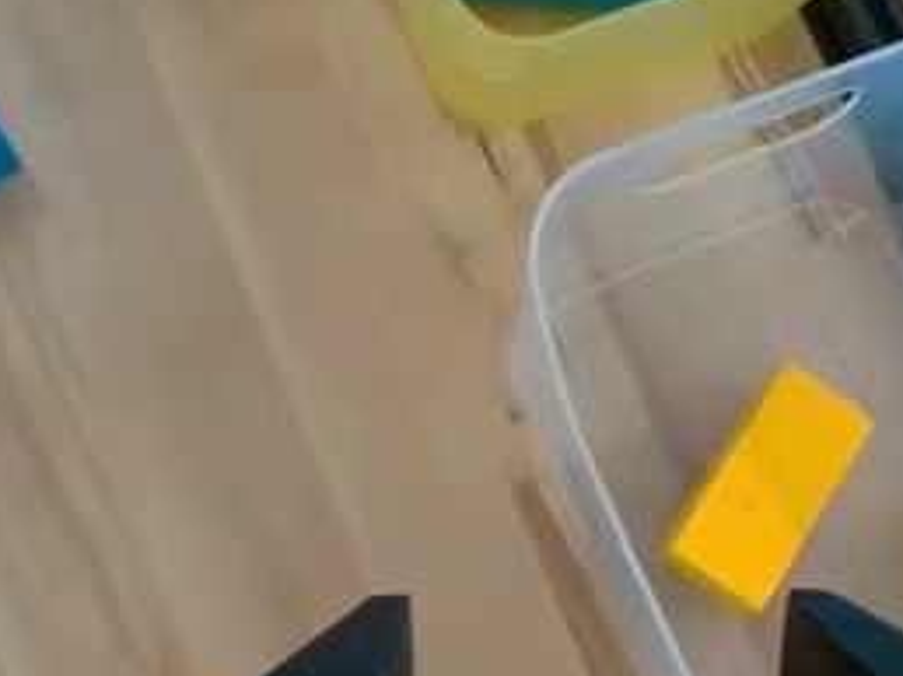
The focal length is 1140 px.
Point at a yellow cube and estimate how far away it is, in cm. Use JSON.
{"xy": [782, 464], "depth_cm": 30.0}
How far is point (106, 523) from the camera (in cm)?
28.8
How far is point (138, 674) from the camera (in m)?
0.283
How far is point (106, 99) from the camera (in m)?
0.306
